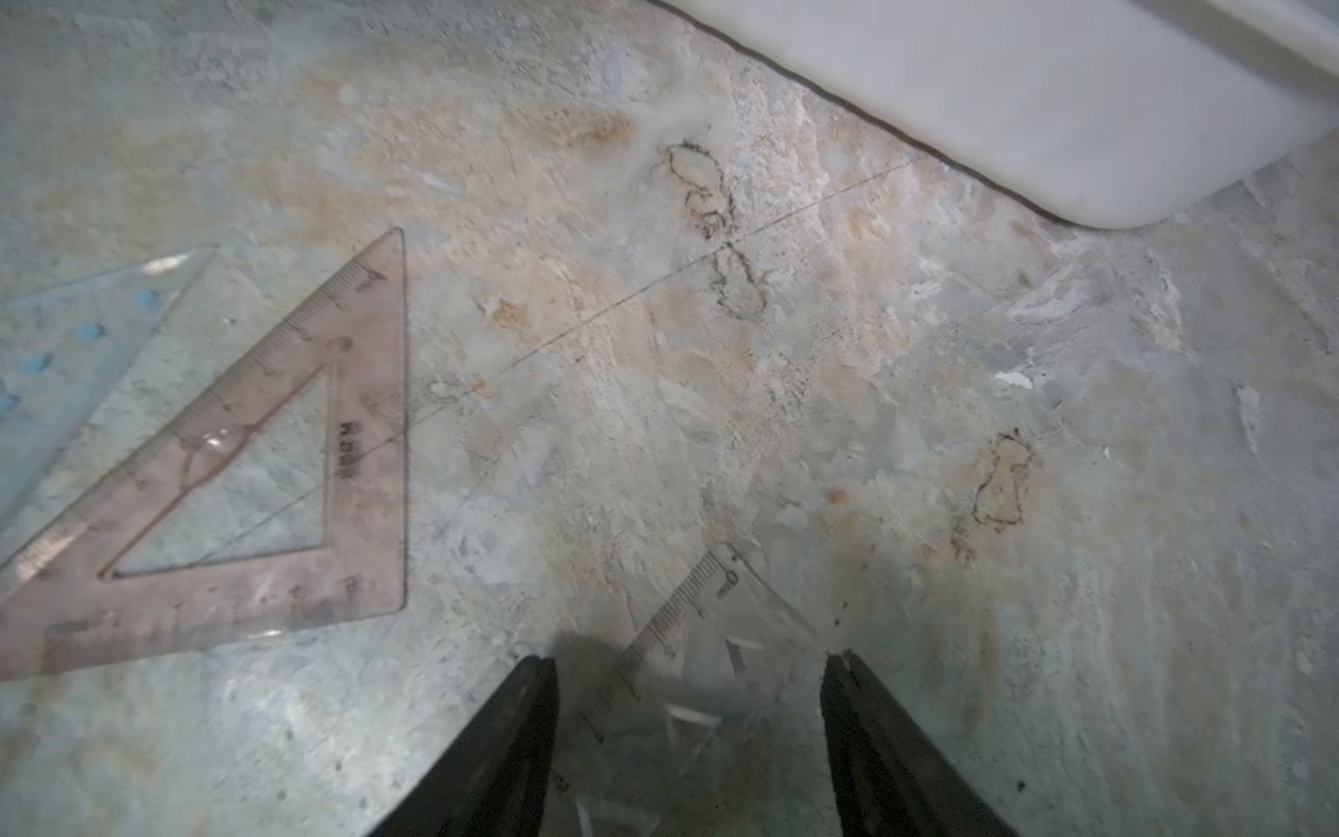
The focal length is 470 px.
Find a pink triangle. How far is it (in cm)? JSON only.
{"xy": [289, 462], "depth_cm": 10.0}
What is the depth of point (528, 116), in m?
0.133
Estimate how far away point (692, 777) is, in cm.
9.8
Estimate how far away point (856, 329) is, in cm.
13.4
